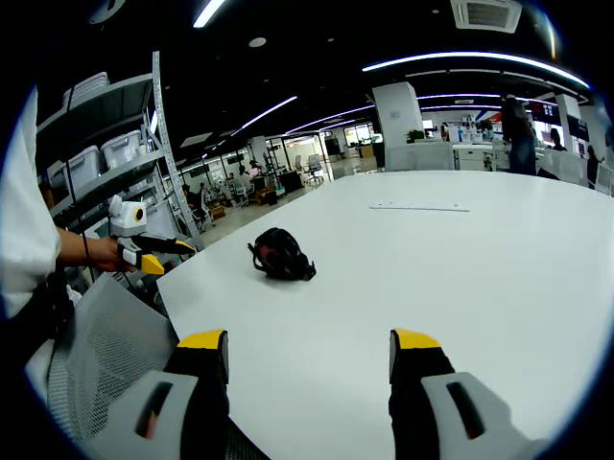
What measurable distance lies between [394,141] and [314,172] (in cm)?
226.1

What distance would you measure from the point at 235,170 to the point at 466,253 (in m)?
5.847

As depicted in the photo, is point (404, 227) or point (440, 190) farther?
point (440, 190)

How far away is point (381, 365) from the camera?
161 mm

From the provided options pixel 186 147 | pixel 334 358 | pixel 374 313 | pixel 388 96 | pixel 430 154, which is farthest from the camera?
pixel 186 147

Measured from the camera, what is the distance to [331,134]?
5105mm

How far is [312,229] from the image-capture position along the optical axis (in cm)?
54.0

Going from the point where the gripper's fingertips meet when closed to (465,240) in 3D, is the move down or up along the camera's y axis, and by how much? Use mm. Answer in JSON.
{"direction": "up", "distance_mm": 54}

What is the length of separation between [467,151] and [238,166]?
5380 millimetres

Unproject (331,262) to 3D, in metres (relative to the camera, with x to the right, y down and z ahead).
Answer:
(0.038, 0.048, 0.367)

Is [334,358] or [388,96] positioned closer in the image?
[334,358]

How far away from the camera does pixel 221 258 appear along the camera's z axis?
0.528 m

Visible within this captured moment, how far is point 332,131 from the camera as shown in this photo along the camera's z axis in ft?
16.654

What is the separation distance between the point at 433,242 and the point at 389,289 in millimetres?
149

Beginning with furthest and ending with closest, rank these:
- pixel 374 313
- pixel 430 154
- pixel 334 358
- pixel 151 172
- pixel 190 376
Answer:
1. pixel 151 172
2. pixel 430 154
3. pixel 374 313
4. pixel 334 358
5. pixel 190 376

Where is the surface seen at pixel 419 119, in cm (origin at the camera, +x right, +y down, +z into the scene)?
(271.7, -290.7, 390.5)

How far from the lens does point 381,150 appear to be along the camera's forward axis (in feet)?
15.599

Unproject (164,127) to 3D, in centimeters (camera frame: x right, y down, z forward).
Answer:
(-78.9, -58.5, 76.9)

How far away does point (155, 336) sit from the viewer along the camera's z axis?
0.746ft

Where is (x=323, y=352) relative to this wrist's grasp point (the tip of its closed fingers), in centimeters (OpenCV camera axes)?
(1.1, 6.6, 7.1)

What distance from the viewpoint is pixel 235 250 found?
0.552 metres

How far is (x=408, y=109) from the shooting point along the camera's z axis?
3.871 m

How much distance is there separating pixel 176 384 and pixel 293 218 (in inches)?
24.85

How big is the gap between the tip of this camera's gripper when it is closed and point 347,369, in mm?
90

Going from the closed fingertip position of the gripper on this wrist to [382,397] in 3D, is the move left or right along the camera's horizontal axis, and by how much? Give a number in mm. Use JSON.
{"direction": "right", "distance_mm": 59}

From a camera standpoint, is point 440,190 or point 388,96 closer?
point 440,190

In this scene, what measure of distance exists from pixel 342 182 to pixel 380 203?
50.8 centimetres
